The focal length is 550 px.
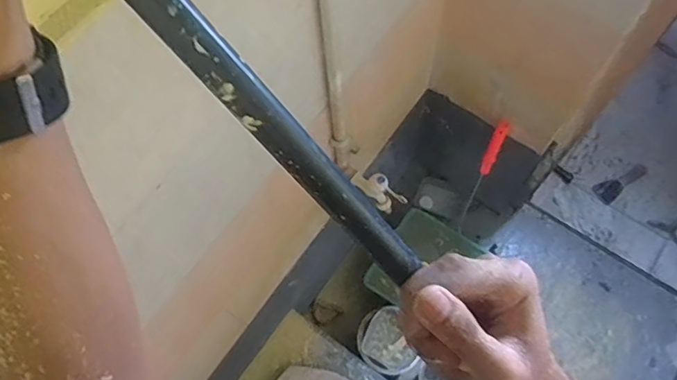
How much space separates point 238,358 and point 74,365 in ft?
4.269

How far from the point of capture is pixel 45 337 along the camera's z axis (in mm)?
265

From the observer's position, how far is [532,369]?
0.974ft

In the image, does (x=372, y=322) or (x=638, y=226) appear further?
(x=638, y=226)

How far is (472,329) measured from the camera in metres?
0.276

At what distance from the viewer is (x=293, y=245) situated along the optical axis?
50.75 inches

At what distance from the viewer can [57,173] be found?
0.248 m

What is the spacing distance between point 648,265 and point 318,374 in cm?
119.1

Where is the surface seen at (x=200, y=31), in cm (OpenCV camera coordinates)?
(-5.3, -6.1, 21.0)

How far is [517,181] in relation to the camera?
1841 mm

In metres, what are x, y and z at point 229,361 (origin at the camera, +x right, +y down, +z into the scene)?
(-0.301, 0.476, 1.511)

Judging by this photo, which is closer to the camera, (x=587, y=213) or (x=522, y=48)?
(x=522, y=48)

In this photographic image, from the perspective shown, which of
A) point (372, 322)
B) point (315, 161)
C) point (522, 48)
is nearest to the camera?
point (315, 161)

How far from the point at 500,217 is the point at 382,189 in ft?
3.032

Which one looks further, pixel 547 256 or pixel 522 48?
pixel 547 256

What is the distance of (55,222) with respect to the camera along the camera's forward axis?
247 millimetres

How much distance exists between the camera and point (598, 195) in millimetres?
1941

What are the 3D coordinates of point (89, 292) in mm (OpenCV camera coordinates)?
(-125, 52, 273)

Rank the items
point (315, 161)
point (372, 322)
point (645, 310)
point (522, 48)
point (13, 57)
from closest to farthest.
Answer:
point (13, 57) → point (315, 161) → point (522, 48) → point (372, 322) → point (645, 310)

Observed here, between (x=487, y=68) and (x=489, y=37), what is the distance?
85 mm

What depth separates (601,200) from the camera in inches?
75.96

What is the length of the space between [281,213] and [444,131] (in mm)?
724

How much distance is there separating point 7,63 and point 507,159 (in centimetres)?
174.0
